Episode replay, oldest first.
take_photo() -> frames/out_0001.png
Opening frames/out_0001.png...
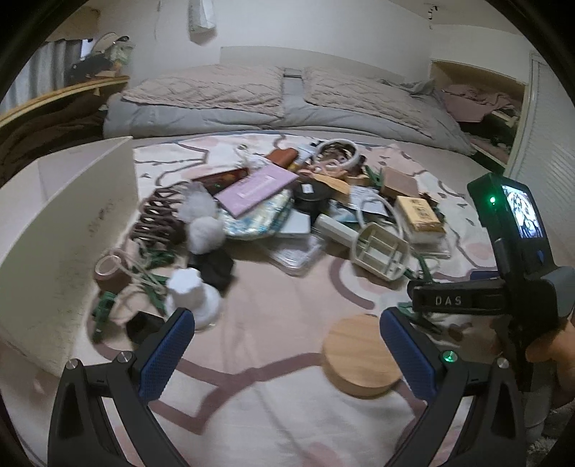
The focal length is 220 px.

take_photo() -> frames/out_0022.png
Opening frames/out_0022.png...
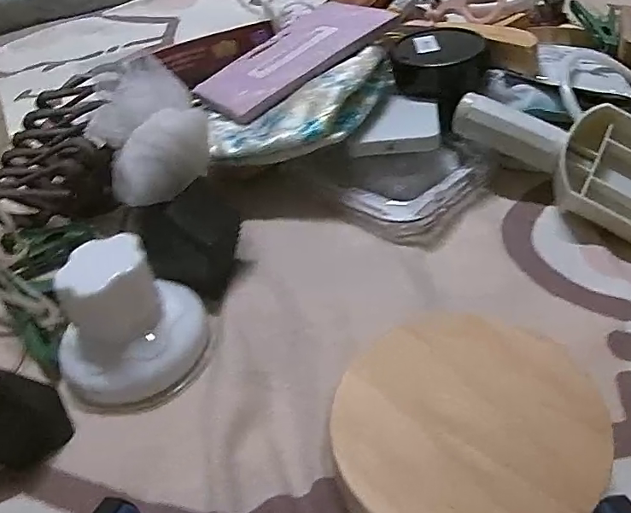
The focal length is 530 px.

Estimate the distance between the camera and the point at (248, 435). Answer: 13.1 cm
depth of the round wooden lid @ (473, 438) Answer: 10.5 cm
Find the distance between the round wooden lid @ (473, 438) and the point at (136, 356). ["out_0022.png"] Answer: 9.7 cm
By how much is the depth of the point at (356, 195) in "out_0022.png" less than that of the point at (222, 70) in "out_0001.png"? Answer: 57.2 cm
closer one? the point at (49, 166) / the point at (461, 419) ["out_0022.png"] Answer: the point at (461, 419)
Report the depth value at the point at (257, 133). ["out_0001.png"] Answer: 52.6 cm
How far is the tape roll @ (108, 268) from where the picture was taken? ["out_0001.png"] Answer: 16.7 cm
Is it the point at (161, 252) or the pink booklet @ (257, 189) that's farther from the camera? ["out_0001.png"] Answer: the pink booklet @ (257, 189)
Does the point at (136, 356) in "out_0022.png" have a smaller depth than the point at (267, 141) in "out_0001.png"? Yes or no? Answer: yes
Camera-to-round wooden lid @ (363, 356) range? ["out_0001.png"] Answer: 13.2 cm
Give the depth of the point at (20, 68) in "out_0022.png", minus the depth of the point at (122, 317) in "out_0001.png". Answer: 31.3 cm
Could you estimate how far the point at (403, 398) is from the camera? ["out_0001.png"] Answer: 11.8 cm
